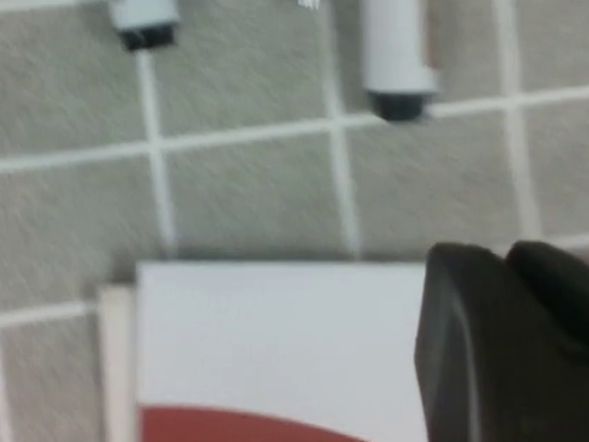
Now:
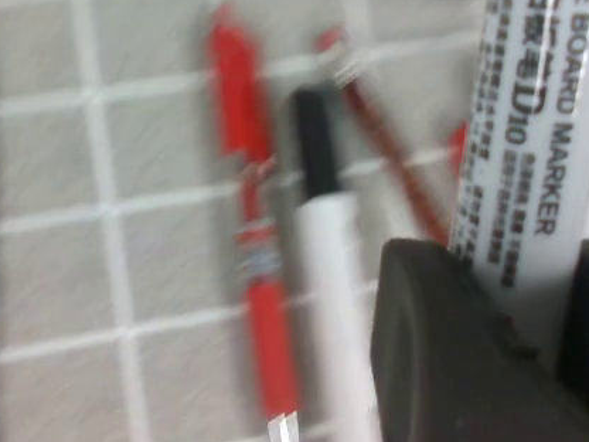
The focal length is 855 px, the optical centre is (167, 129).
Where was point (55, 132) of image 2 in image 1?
out of view
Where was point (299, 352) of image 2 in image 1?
out of view
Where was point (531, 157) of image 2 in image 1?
out of view
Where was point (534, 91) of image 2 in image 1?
out of view
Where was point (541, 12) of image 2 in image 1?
out of view
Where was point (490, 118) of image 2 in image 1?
out of view
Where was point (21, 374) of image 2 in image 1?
out of view
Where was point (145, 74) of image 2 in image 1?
out of view
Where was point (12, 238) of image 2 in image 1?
out of view
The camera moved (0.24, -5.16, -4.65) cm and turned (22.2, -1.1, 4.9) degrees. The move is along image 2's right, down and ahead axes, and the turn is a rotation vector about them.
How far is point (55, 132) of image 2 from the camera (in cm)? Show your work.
In image 1: out of view, so can't triangulate
Depth by eye ≈ 28.4 cm
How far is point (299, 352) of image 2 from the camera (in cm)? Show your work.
In image 1: out of view, so can't triangulate
Depth by eye ≈ 27.2 cm
